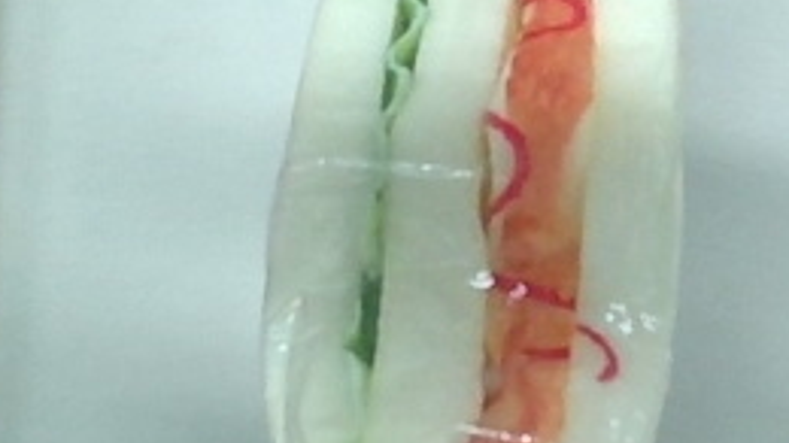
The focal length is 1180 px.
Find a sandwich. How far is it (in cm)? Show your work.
Pixel: (477, 341)
Edge pixels: (265, 343), (668, 368)
Span in the image = sqrt((668 - 265)^2 + (368 - 343)^2) = 404 px
Actual span: about 4.5 cm
Distance = focal length * actual span / span in the image = 1180 * 4.5 / 404 = 13.1 cm
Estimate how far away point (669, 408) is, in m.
0.321
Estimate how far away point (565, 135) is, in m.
0.141
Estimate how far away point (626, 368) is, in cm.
13.0
